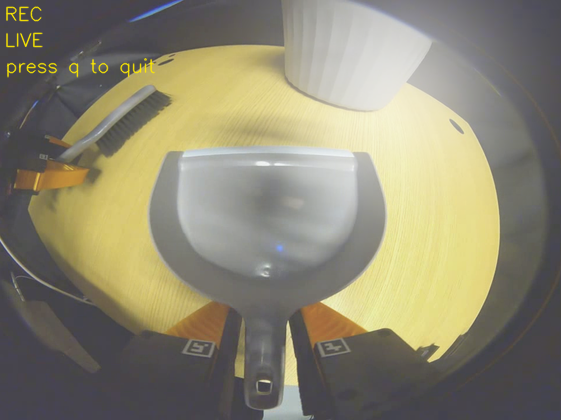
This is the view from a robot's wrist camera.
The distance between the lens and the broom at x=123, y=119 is 16.5 centimetres.
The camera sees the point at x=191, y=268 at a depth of 12.9 centimetres.
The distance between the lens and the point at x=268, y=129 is 20.0 centimetres.
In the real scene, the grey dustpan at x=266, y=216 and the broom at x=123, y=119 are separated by 26.1 centimetres, point to point.
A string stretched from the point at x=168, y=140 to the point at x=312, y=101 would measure 20.4 centimetres.
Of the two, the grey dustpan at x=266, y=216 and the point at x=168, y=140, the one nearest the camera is the grey dustpan at x=266, y=216.
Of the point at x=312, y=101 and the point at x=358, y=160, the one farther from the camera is the point at x=312, y=101.
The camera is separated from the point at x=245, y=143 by 19.3 centimetres.
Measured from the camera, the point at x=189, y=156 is 16.2 centimetres away.
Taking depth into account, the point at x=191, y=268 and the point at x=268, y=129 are 18.5 centimetres apart.
